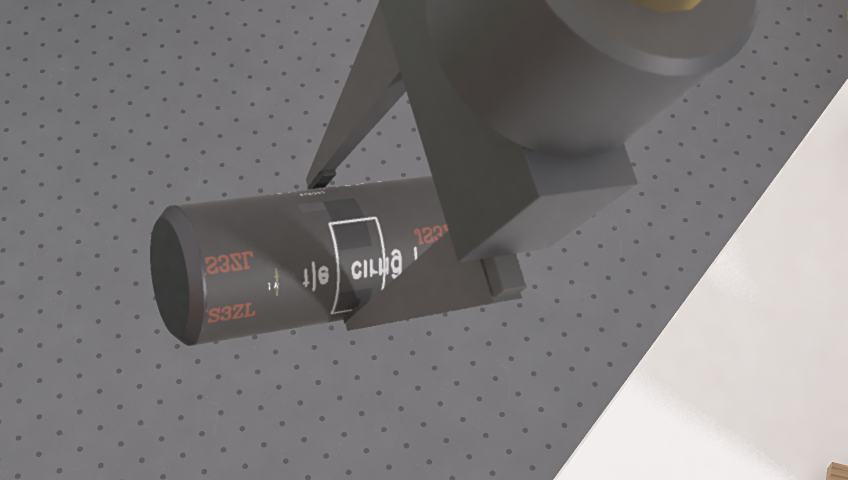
The distance between the lens and the surface at <49, 9> is one hundred ninety centimetres.
The distance between the lens and the can seen at <286, 256> is forty-eight centimetres.
The distance between the lens and the surface at <539, 204> is thirty-six centimetres.
The distance between the lens and the surface at <179, 47> is one hundred eighty-seven centimetres.
The distance between the lens and the surface at <110, 183> is one hundred seventy-five centimetres.
The distance between the lens and the surface at <244, 189> is one hundred seventy-five centimetres.
Measured from the camera, the surface at <748, 60> is one hundred eighty-seven centimetres away.
